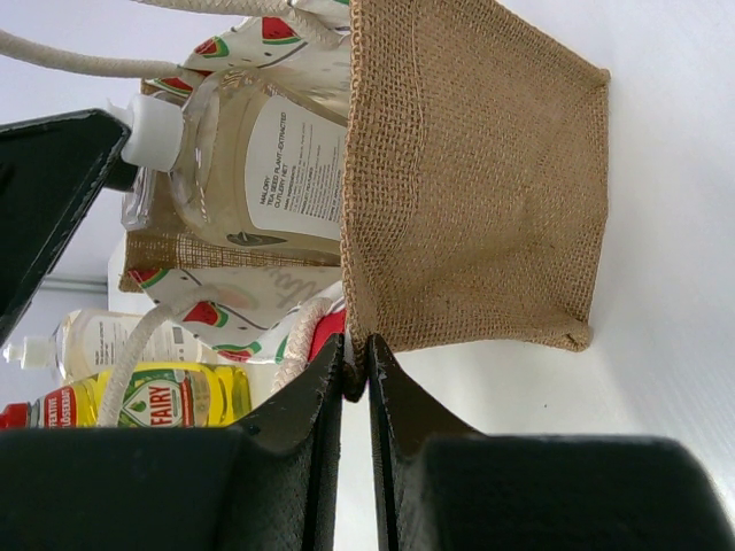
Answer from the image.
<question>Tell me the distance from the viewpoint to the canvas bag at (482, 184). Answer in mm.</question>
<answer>160</answer>
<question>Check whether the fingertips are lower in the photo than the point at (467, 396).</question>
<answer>no</answer>
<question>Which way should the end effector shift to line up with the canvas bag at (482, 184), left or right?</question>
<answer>right</answer>
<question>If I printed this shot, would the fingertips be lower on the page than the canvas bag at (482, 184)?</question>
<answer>yes</answer>
